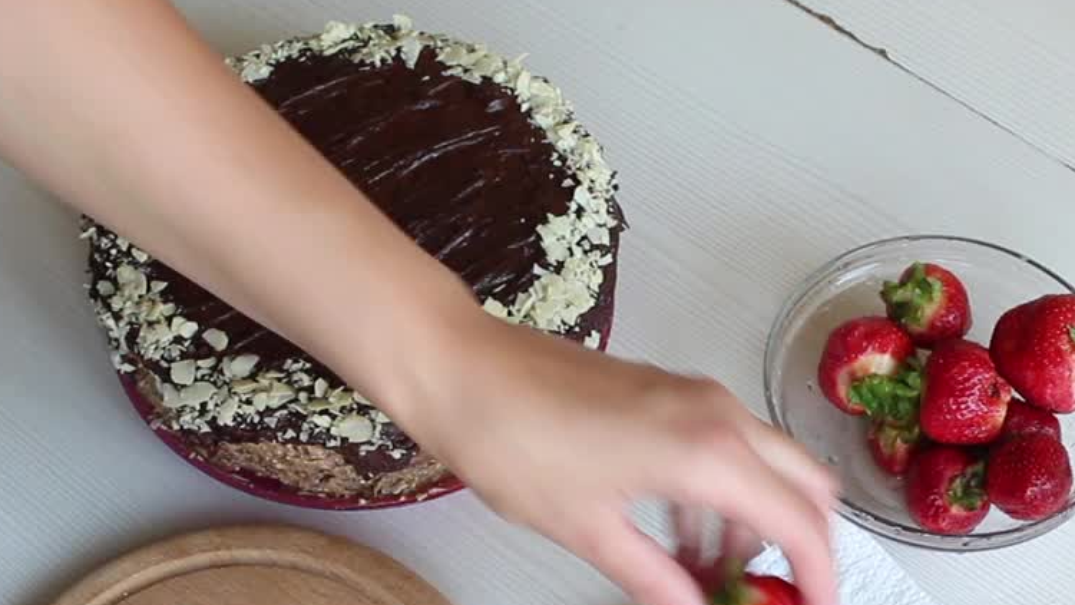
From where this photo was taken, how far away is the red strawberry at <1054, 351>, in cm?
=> about 94.7 cm
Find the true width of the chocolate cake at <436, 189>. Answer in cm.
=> about 20.5 cm
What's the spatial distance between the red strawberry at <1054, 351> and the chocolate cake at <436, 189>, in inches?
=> about 9.8 in
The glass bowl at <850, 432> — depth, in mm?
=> about 989 mm
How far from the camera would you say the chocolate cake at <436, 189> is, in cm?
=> about 96.0 cm
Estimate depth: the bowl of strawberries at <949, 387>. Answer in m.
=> about 0.938 m
